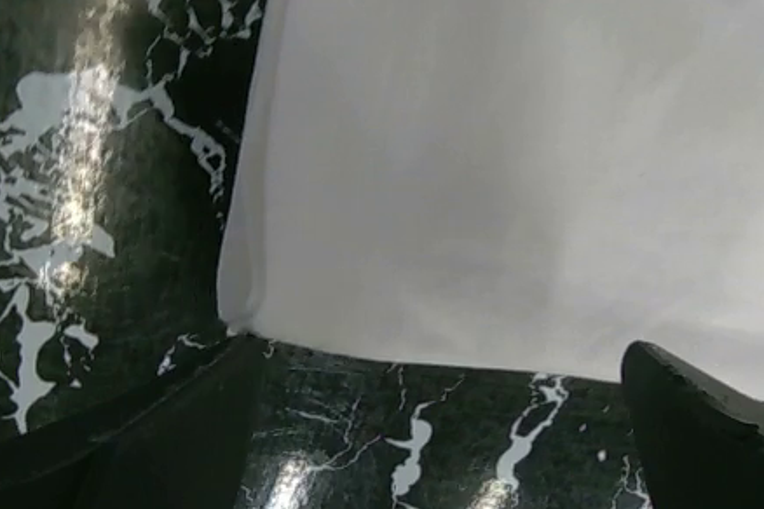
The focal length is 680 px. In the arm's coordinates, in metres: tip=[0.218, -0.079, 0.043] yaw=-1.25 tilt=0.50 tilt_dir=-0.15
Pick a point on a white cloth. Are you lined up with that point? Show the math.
White cloth: pixel (590, 101)
Spot straight below the gripper: (413, 297)
Offset right in the image ≈ 0.044 m
Offset up in the image ≈ 0.050 m
Image right, in the arm's axes = (cos(yaw), sin(yaw)) = (cos(-1.25), sin(-1.25)) = (0.315, -0.949)
Image up, in the arm's axes = (-sin(yaw), cos(yaw)) = (0.949, 0.315)
Move = offset right * image right + offset up * image up = 0.044 * (0.315, -0.949) + 0.050 * (0.949, 0.315) = (0.061, -0.026) m
Goal = tip + move = (0.218, -0.079) + (0.061, -0.026) = (0.279, -0.105) m
Distance to move = sqrt(0.061^2 + (-0.026)^2) = 0.066 m
Lined up (within 0.02 m)? 0.066 >= 0.02, so no
